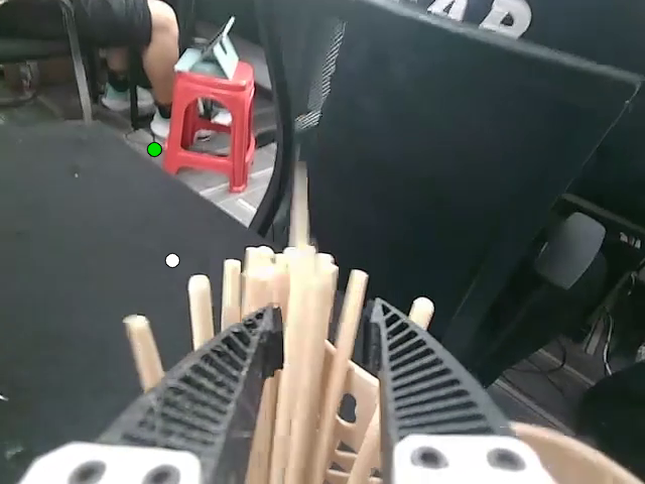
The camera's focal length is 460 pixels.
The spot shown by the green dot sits 160.9cm from the camera.
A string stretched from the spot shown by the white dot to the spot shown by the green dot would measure 132.6cm.
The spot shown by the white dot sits 40.1cm from the camera.
